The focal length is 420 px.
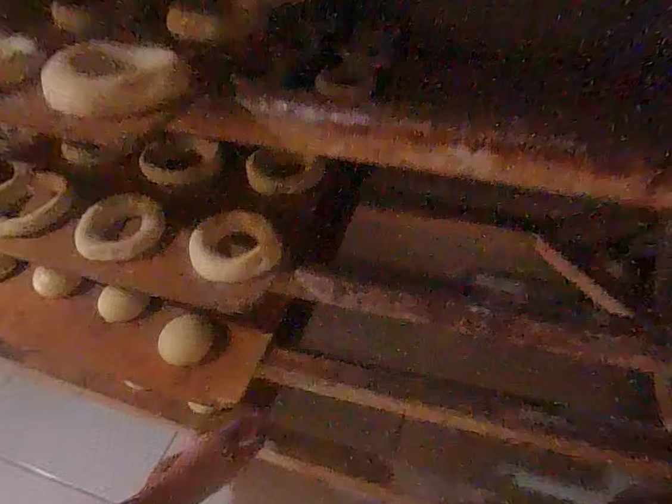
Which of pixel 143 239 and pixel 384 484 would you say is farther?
pixel 384 484

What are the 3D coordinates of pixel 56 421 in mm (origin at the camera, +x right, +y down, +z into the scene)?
(-585, 355, 880)

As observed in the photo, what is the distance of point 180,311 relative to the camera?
1.442 feet

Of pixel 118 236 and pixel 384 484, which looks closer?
pixel 118 236

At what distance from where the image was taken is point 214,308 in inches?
17.32

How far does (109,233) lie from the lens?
358 mm

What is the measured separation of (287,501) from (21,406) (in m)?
0.603

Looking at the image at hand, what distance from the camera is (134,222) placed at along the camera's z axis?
1.220ft

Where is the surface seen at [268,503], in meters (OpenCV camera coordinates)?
(-0.117, 0.439, 0.736)

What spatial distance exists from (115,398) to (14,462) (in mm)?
487

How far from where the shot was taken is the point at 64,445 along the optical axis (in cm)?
85.6

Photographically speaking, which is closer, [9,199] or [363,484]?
[9,199]

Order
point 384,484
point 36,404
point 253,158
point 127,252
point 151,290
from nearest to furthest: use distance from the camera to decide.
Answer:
1. point 127,252
2. point 253,158
3. point 151,290
4. point 384,484
5. point 36,404

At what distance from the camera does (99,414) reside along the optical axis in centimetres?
91.1

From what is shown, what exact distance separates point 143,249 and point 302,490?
0.586m

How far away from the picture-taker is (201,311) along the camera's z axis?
44.0 centimetres

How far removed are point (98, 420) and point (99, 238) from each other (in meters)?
0.735

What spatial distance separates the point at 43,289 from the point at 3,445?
1.948 feet

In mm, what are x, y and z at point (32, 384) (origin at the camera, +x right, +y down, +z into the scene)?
(-663, 289, 918)

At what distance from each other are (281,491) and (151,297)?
1.638ft

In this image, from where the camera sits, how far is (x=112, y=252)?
348mm

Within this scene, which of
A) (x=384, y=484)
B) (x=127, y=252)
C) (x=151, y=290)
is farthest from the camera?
(x=384, y=484)

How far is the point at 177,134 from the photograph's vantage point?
1.259ft
